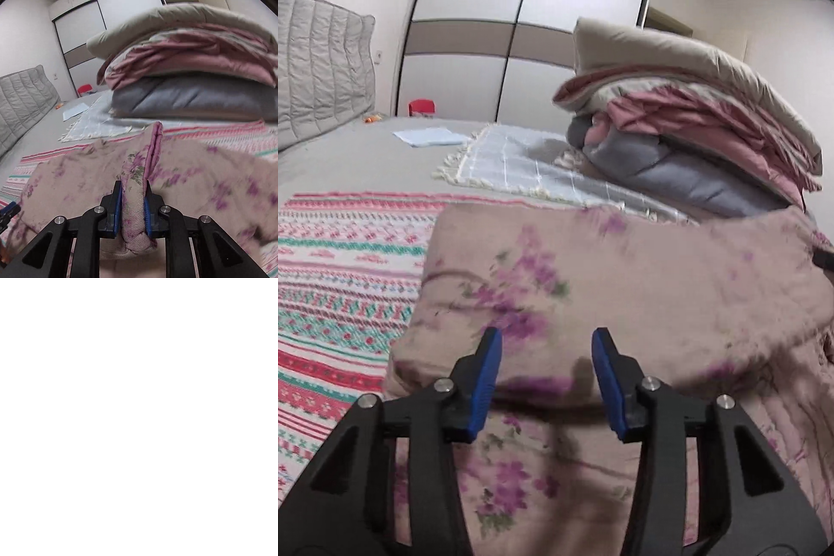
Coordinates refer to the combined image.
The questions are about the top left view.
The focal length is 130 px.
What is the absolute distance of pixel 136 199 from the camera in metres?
0.09

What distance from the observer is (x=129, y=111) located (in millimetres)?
490

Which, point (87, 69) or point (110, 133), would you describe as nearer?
point (110, 133)

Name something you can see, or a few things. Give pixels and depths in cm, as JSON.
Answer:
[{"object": "floral padded garment", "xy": [80, 184], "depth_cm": 27.1}]

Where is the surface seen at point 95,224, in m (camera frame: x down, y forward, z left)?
(0.046, 0.057, 0.023)

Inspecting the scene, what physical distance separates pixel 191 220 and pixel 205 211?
0.14 meters

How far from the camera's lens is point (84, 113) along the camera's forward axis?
2.370 feet

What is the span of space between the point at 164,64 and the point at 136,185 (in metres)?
0.43

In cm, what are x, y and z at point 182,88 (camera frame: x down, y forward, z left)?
(-17.6, 41.5, -15.2)

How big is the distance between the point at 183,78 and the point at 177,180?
1.186 feet

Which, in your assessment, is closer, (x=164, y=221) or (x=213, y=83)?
(x=164, y=221)

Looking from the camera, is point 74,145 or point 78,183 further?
point 74,145

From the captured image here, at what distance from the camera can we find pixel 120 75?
44.2 centimetres

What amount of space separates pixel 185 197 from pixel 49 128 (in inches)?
33.09

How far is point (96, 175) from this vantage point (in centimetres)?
28.6

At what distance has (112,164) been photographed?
0.31m

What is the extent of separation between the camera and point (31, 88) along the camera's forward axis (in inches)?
36.25

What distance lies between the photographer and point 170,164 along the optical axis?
26.5cm
